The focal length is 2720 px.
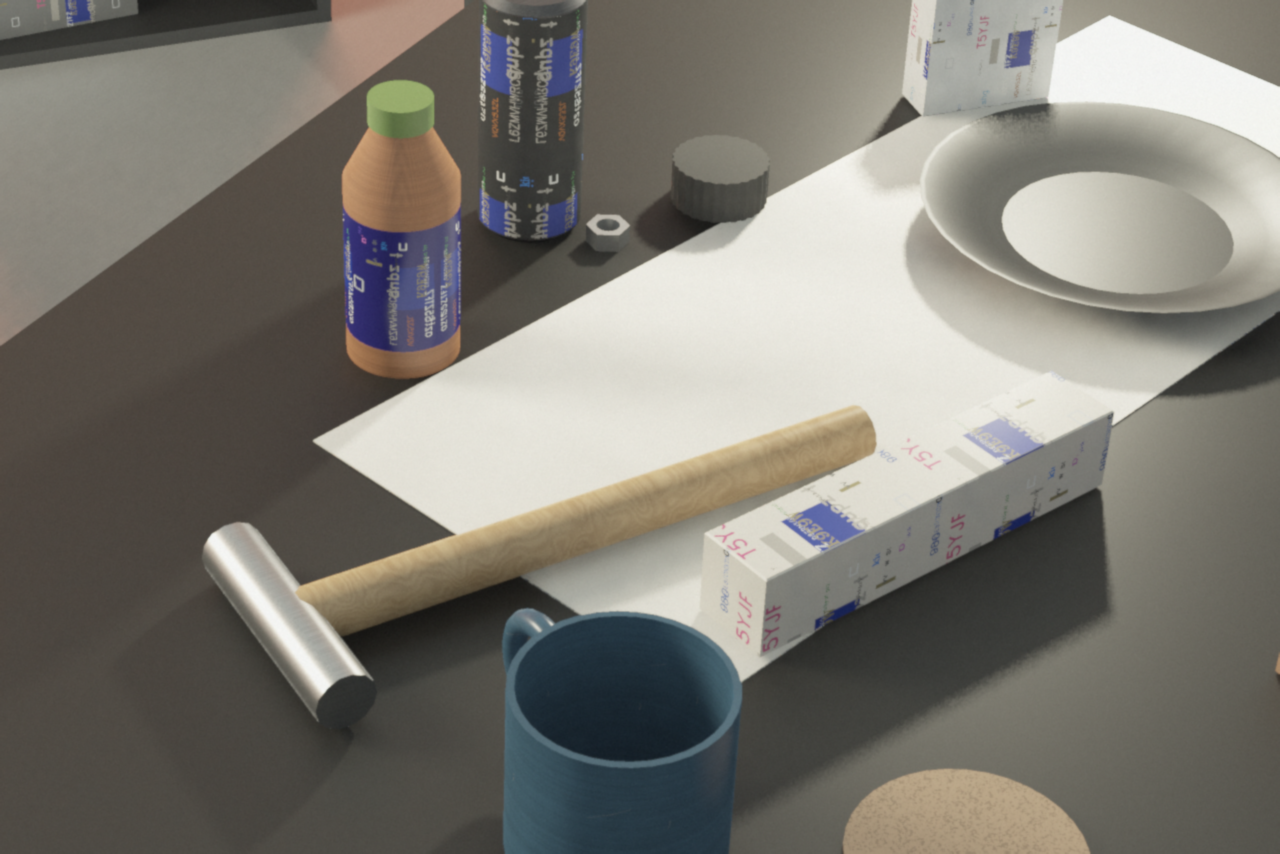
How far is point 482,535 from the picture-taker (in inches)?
45.02

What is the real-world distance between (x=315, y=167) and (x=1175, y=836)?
0.614 metres

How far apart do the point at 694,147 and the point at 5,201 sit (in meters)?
1.451

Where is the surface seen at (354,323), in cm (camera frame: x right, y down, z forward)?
(-13.4, -4.9, 127.5)

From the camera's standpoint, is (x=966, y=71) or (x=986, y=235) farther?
(x=966, y=71)

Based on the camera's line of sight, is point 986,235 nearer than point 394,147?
No

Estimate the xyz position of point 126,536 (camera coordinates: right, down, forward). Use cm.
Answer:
(-22.2, 4.7, 117.5)

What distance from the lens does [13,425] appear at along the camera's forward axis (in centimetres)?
123.7

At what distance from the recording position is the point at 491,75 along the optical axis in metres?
1.331

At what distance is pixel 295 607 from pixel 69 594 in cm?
10.9

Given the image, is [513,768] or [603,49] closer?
[513,768]

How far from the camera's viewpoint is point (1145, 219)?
141.6 centimetres

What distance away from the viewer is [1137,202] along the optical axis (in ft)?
4.692

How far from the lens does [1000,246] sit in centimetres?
138.2

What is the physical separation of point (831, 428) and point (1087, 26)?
1.591 feet

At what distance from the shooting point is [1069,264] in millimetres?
1377

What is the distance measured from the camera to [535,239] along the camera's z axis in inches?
54.19
